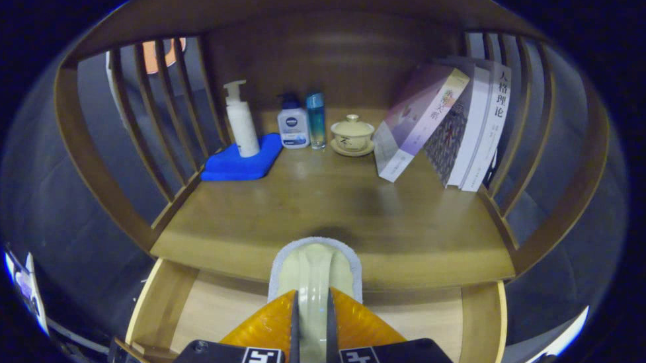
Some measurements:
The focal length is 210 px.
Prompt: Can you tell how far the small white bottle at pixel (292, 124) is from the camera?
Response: It's about 41.6 cm away.

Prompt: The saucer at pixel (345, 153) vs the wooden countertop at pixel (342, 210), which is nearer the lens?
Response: Going with the wooden countertop.

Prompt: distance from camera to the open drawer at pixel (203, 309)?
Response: Roughly 25.7 cm.

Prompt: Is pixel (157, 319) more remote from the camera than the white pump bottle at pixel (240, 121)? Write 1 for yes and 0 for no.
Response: 0

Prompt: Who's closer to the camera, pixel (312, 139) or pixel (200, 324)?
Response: The closer one is pixel (200, 324).

